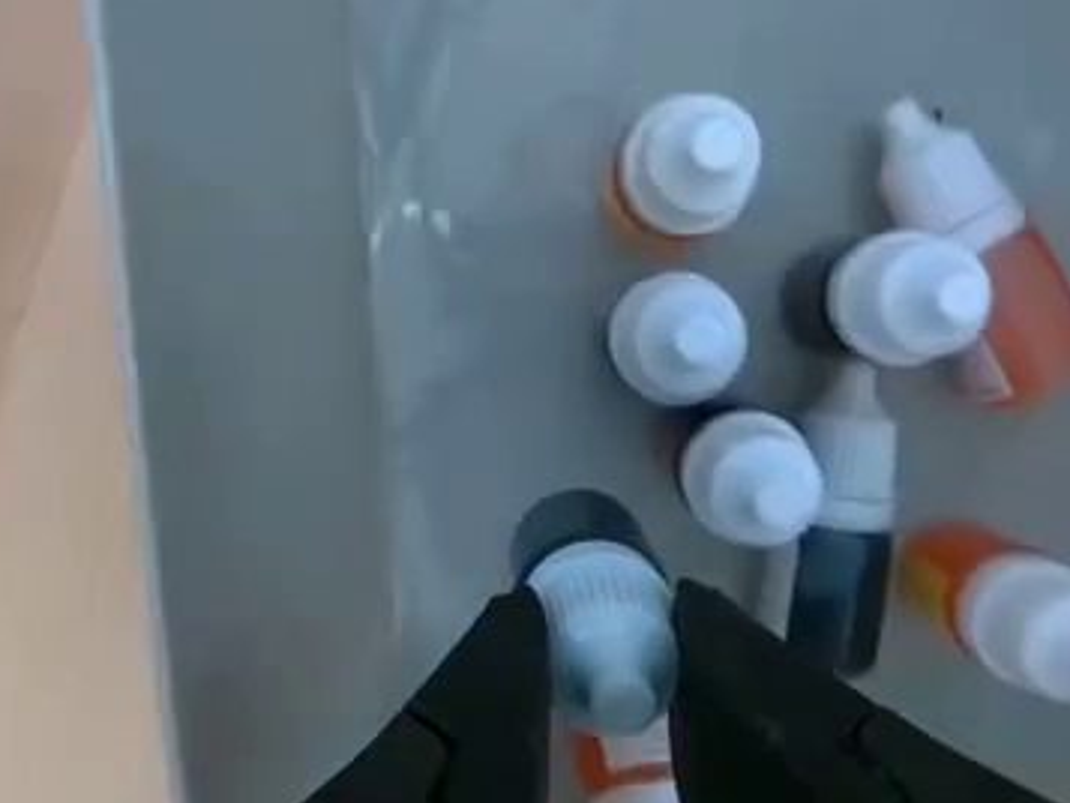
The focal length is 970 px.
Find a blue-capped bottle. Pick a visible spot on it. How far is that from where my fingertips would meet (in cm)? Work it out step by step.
Where the fingertips would meet: pixel (595, 616), depth: about 11.0 cm
Blue-capped bottle: pixel (594, 618), depth: about 9.5 cm
Forward = object depth - fingertip depth = 9.5 - 11.0 = -1.5 cm
Right of the fingertips: about -0.1 cm
Down from the fingertips: about -0.2 cm
Distance = sqrt(forward^2 + right^2 + down^2) = sqrt((-1.5)^2 + (-0.1)^2 + (-0.2)^2) = 1.5 cm
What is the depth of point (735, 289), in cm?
15.9
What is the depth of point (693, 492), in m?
0.14
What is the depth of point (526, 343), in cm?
16.2
